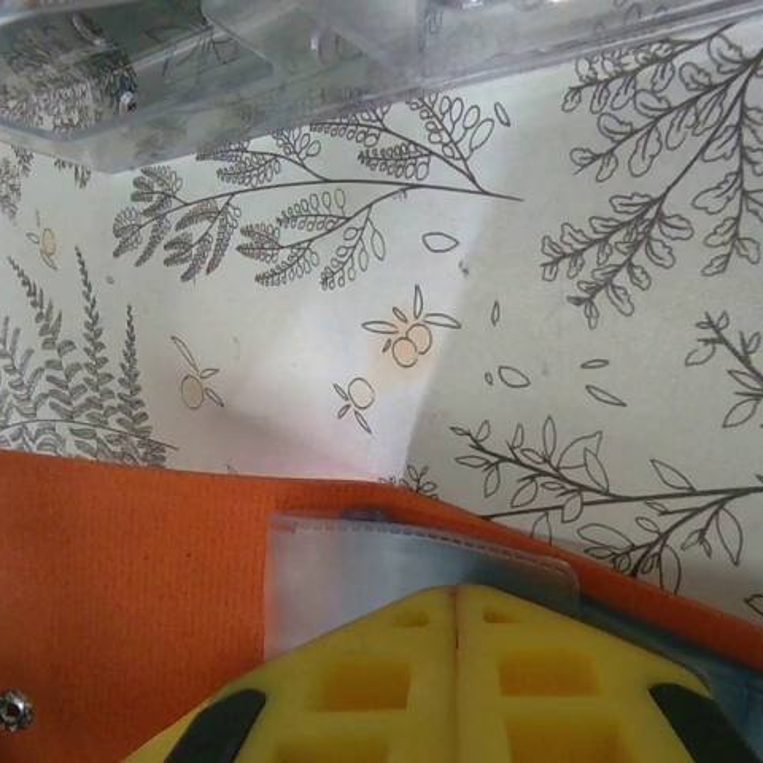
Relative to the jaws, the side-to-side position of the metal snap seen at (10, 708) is 8 centimetres to the left.
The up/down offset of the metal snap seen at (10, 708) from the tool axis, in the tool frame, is 3 centimetres down.
